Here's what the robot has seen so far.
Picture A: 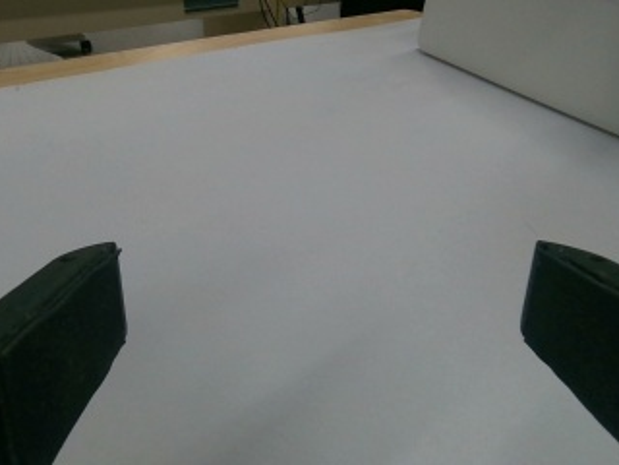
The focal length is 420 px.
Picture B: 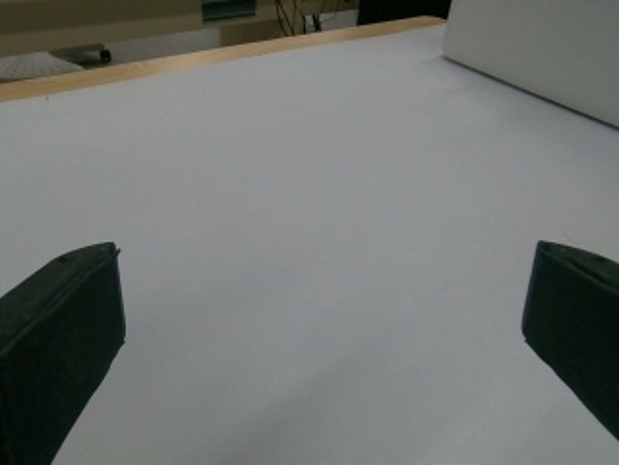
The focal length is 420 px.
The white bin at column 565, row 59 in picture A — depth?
approx. 36.4 centimeters
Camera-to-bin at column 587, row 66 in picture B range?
approx. 36.4 centimeters
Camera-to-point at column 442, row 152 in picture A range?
approx. 31.5 centimeters
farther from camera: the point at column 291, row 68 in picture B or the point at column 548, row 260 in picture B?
the point at column 291, row 68 in picture B
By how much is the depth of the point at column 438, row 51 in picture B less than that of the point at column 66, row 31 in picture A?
72.1 centimeters
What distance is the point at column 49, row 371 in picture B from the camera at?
approx. 6.4 centimeters
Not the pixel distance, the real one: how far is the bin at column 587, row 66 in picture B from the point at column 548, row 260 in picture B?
approx. 36.0 centimeters
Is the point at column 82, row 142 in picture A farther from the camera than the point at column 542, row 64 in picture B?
no
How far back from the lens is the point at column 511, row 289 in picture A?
approx. 21.9 centimeters
